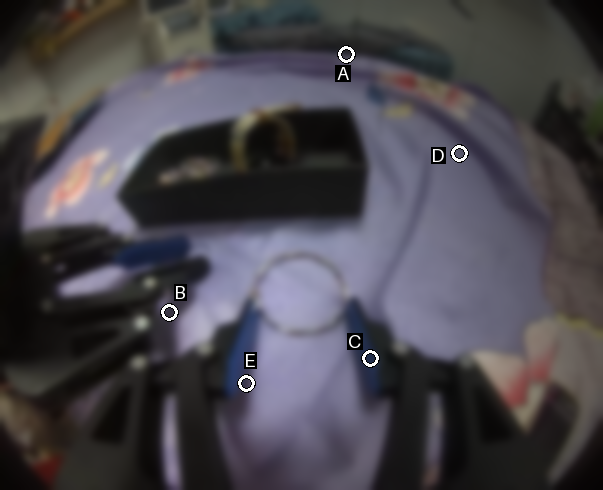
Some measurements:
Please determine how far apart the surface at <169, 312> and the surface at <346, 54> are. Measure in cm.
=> I get 90.8 centimetres.
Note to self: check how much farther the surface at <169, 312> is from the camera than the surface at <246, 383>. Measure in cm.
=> It's 2.7 centimetres farther away.
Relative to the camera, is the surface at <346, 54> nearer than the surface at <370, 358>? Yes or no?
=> No
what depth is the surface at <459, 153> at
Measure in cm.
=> It's 18.9 centimetres away.
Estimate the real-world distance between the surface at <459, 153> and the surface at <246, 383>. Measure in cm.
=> Approximately 27.2 centimetres.
